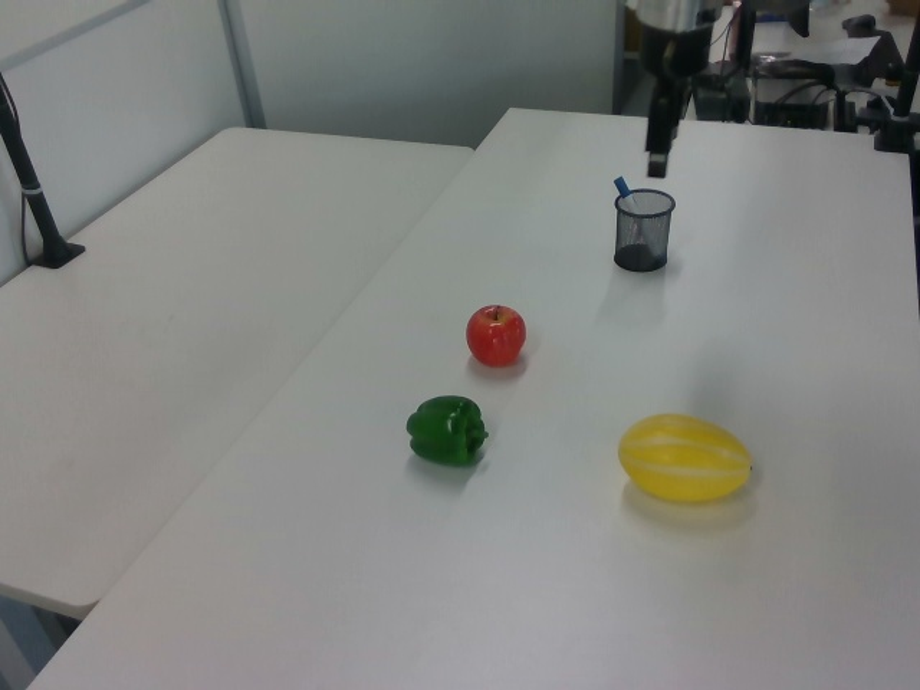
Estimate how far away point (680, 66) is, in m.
0.921
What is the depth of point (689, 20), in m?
0.881
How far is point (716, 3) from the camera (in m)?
0.880
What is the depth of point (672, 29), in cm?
90.2
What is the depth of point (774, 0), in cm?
76.7
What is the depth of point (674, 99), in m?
0.945
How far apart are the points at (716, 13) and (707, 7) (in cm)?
1.8
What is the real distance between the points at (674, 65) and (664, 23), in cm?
4.9
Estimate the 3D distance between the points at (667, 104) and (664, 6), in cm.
9.8
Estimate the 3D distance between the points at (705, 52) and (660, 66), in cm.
4.8
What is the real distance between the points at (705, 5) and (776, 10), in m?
0.103
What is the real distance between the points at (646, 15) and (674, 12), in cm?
3.3
